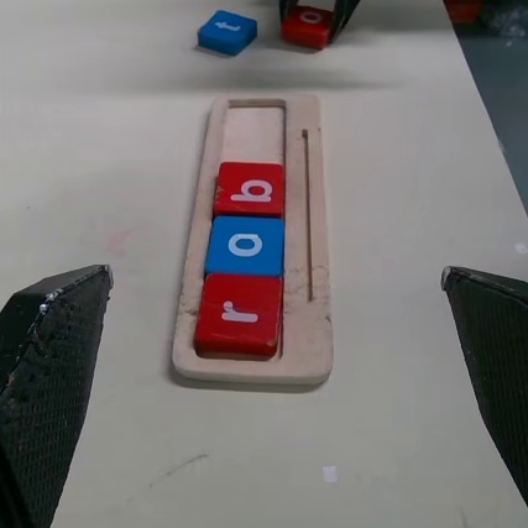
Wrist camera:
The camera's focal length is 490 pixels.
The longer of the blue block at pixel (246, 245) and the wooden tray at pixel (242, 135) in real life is the wooden tray.
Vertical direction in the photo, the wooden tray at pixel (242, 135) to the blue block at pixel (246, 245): down.
